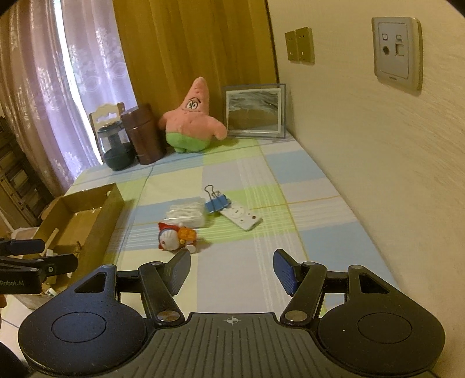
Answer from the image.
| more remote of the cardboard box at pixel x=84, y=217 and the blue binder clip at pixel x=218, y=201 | cardboard box |
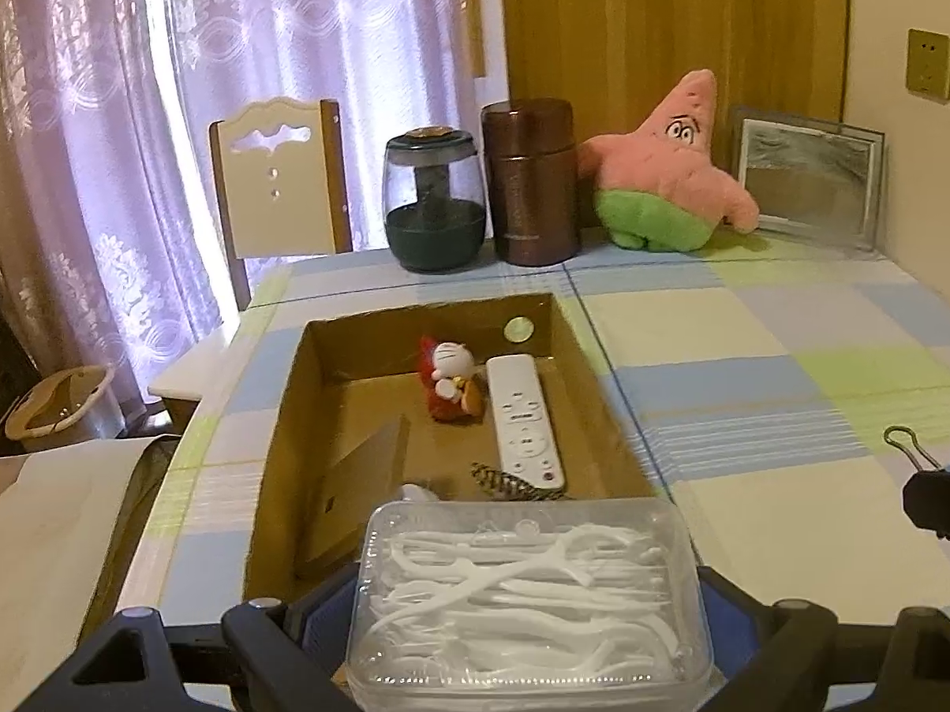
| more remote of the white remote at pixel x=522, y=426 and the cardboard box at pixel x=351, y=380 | cardboard box |
